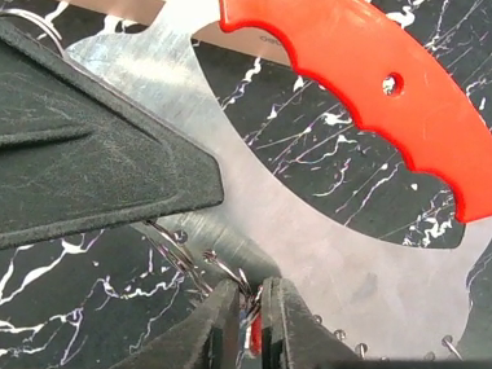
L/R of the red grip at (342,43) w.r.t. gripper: right
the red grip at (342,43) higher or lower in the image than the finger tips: higher
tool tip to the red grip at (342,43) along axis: 4cm
